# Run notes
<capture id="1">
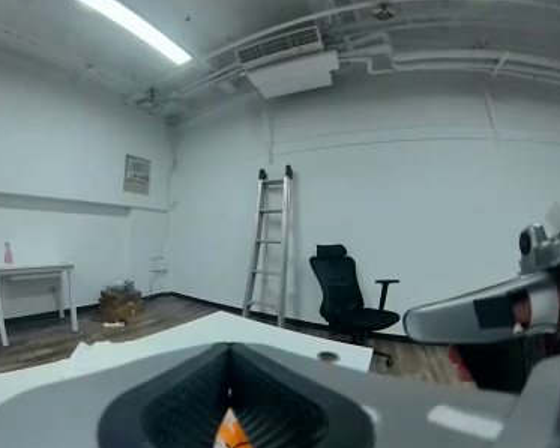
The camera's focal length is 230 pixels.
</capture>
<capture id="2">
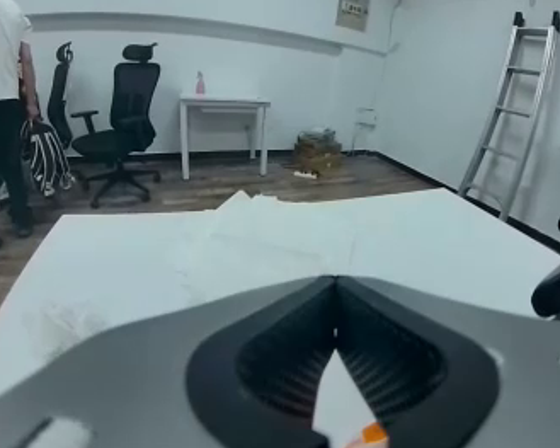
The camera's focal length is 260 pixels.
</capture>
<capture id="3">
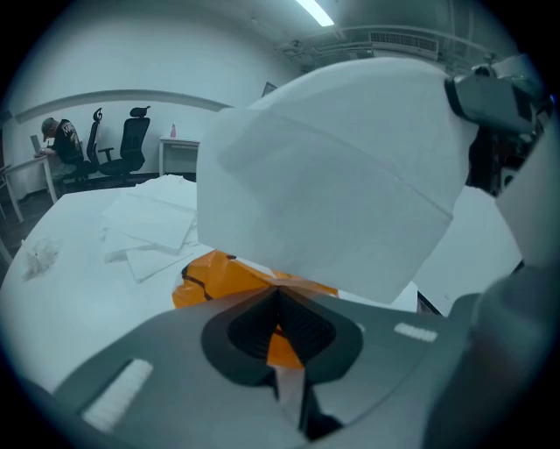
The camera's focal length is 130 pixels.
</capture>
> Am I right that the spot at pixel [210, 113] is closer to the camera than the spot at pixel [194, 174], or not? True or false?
True
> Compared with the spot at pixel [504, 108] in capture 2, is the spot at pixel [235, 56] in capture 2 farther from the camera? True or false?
True
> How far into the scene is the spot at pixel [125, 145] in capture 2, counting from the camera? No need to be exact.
1.6 m
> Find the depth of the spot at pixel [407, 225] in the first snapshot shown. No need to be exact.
2.1 m
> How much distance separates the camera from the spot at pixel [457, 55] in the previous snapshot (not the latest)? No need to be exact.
1.6 m
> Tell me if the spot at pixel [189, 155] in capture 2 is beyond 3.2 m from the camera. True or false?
False
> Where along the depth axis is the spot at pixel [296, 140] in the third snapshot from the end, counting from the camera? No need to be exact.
2.5 m
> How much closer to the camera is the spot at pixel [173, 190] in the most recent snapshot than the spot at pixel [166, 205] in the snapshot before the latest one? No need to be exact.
1.6 m
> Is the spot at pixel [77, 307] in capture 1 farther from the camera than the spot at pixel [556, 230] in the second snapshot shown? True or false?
True
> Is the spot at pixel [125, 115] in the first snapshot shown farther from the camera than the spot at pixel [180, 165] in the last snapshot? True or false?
True
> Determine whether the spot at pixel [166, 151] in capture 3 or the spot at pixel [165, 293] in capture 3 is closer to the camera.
The spot at pixel [165, 293] in capture 3
